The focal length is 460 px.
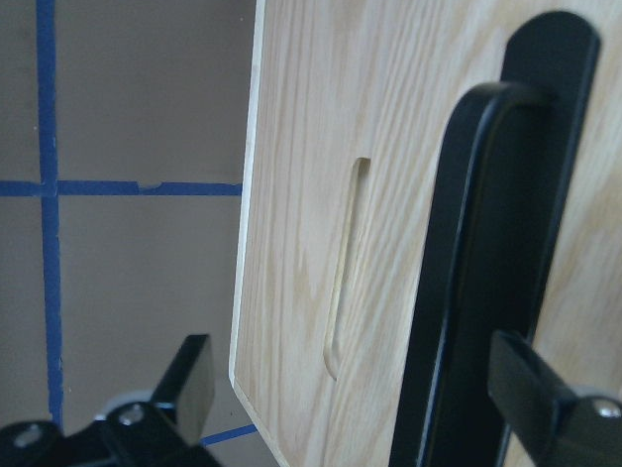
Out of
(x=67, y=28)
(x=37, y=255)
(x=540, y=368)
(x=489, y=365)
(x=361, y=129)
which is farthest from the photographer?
(x=37, y=255)

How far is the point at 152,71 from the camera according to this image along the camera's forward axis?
31.0 centimetres

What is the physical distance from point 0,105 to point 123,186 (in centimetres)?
8.4

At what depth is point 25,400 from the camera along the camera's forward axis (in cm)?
33.8

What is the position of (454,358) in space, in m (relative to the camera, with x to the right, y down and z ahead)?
(0.044, 0.038, 0.142)

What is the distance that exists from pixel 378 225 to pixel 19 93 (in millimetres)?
230

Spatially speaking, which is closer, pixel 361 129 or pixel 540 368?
pixel 540 368

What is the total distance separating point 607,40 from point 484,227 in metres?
0.064

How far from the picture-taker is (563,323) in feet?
0.483

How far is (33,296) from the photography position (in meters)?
0.319

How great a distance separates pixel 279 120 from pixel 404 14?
0.128 m

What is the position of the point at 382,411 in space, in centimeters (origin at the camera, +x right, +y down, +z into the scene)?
(3.4, 8.6, 22.2)

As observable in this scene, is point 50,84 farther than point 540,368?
Yes

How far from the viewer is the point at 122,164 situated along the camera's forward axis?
12.60 inches

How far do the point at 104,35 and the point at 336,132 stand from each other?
0.165m

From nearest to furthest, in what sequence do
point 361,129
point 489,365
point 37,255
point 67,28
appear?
point 489,365, point 361,129, point 67,28, point 37,255

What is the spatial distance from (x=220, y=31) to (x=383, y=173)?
185 mm

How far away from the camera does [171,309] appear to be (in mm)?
373

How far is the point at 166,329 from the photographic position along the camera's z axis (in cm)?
37.6

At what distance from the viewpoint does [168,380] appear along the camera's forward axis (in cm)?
11.6

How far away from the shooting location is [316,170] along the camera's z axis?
267 mm

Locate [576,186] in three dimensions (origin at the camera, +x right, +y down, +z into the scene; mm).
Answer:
(82, -14, 141)
